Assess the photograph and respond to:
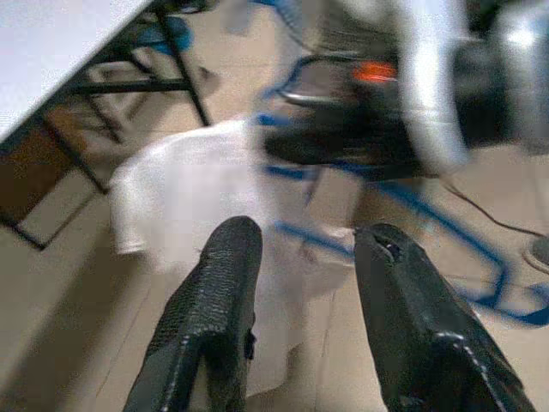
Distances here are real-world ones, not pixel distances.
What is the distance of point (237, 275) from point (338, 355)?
3.014 ft

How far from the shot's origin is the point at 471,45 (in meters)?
0.141

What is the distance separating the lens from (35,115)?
0.459 meters

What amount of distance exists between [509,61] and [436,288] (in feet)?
0.381

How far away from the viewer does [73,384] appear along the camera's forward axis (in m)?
0.913

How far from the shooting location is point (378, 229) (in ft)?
0.302

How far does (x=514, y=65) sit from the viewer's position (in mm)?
133

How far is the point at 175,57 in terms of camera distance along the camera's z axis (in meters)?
0.856

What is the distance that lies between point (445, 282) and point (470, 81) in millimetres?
105

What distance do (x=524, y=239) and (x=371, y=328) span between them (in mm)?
1107

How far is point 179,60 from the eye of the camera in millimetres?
864

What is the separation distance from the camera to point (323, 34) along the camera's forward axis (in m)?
0.877

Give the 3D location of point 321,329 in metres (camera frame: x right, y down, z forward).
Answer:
(0.117, 0.321, 0.929)

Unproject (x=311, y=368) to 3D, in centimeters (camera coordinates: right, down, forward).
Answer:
(8.9, 41.0, 89.2)

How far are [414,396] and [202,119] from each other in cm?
94.7

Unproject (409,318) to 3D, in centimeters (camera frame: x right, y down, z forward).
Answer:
(2.4, 2.0, 6.3)

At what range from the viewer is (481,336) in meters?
0.060

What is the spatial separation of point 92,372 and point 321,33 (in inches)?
41.95
